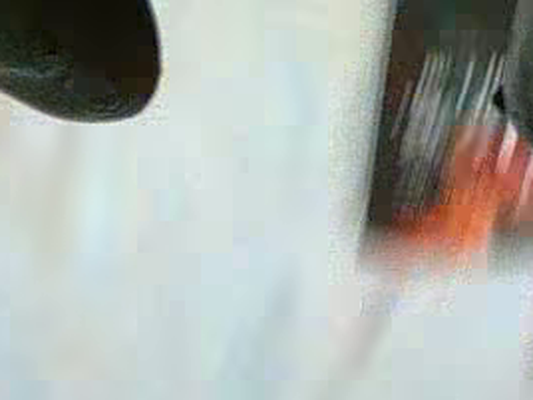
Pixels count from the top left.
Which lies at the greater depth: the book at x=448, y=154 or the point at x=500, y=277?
the point at x=500, y=277
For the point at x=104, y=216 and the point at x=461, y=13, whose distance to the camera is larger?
the point at x=104, y=216
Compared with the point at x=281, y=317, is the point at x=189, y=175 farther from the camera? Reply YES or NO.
NO
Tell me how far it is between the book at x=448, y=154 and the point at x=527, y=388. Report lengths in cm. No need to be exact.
19 cm
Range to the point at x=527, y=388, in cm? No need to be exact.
41 cm
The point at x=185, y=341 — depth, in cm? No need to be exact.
39 cm
